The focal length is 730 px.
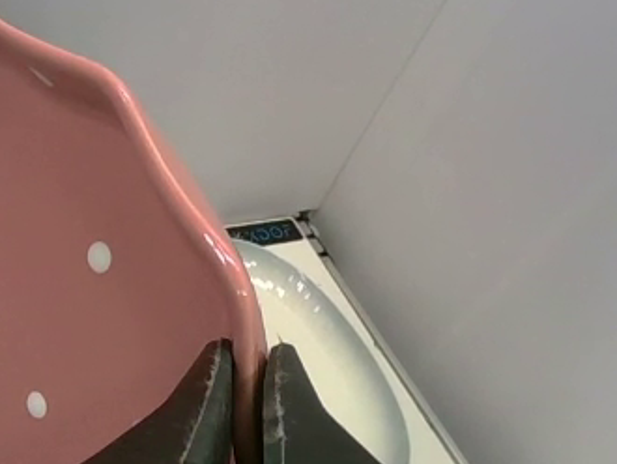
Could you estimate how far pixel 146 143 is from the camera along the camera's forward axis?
151 mm

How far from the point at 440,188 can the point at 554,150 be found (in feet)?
0.46

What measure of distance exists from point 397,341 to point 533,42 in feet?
1.21

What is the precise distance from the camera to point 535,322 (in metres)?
0.72

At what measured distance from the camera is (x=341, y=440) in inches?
3.63

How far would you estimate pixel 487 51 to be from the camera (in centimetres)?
72.6

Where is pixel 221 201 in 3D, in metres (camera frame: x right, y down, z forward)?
(-0.099, -0.034, 0.831)

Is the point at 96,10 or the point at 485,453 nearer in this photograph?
the point at 96,10

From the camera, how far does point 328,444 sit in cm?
9.0

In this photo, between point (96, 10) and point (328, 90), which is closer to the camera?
point (96, 10)

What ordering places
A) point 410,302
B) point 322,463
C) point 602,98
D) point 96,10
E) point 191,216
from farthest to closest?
point 410,302, point 602,98, point 96,10, point 191,216, point 322,463

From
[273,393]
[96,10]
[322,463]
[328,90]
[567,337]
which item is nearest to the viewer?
[322,463]

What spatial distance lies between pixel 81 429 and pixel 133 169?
0.06 m

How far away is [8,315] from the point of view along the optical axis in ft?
0.59

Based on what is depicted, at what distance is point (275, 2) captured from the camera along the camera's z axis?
0.64 m

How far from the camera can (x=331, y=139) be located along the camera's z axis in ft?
2.78

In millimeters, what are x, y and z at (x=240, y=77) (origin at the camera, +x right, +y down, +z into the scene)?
(-64, -143, 693)

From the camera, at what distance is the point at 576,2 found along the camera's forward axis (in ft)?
2.14

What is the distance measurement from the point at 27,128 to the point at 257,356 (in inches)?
3.28

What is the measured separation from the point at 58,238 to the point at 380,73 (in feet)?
2.18

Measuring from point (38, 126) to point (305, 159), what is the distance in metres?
0.69

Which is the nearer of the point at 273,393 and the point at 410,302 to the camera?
the point at 273,393

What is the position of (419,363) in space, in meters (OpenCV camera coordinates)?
(0.128, 0.153, 0.847)
